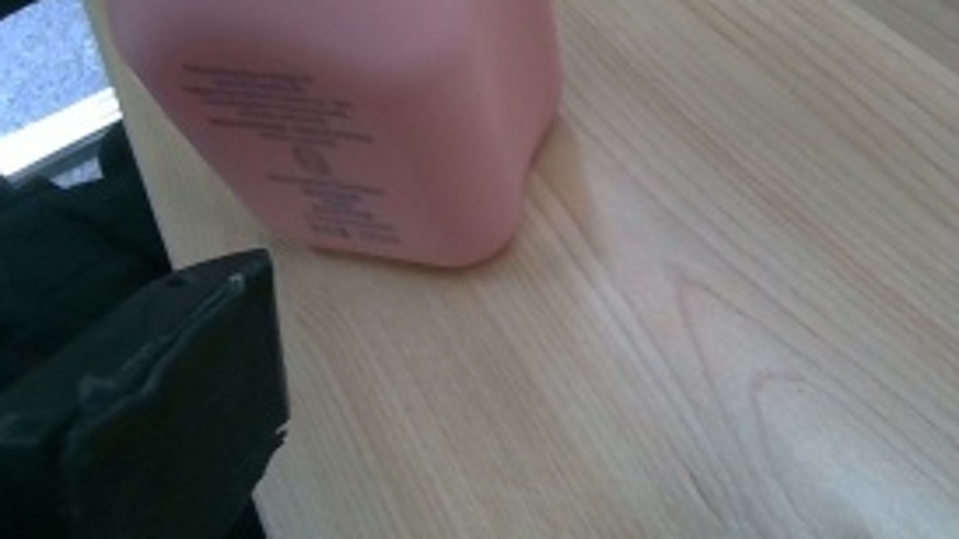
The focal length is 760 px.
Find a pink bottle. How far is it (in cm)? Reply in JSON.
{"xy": [323, 22], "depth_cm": 11.8}
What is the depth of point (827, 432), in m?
0.15
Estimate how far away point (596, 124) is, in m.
0.20
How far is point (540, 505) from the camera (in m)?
0.15
